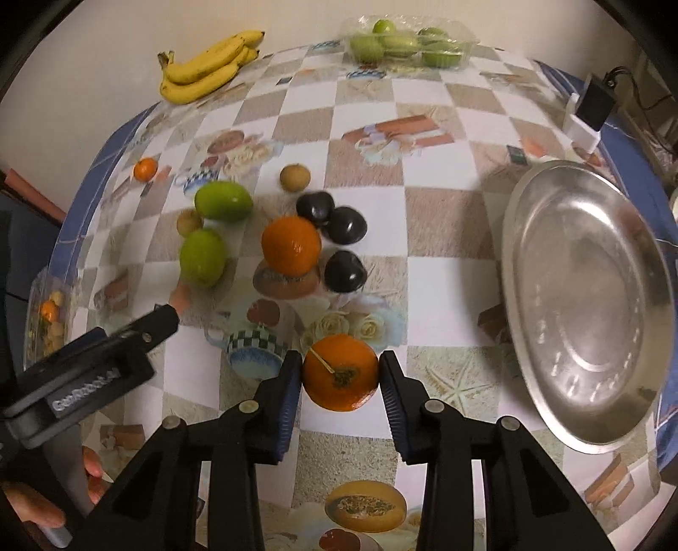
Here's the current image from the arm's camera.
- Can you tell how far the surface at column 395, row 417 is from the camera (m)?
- Close to 0.081 metres.
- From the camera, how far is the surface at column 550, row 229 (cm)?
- It's roughly 15.9 centimetres from the lens.
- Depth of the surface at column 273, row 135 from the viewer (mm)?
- It's about 240 millimetres away.
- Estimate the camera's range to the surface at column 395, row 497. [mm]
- The camera is 127 millimetres from the surface at column 395, row 497.
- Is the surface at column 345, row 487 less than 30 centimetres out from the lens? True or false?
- true
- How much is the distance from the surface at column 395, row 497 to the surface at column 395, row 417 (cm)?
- Straight line: 10.3 centimetres.
